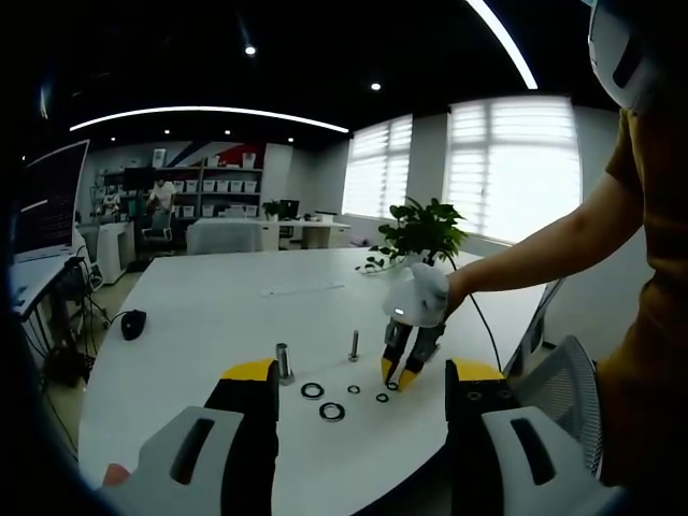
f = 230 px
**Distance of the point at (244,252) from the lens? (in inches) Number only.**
45

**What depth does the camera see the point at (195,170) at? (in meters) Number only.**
3.68

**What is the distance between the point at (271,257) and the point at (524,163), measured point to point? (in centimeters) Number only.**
259

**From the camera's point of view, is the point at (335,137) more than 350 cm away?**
yes

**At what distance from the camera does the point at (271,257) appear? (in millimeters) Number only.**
1088

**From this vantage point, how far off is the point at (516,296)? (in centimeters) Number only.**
85

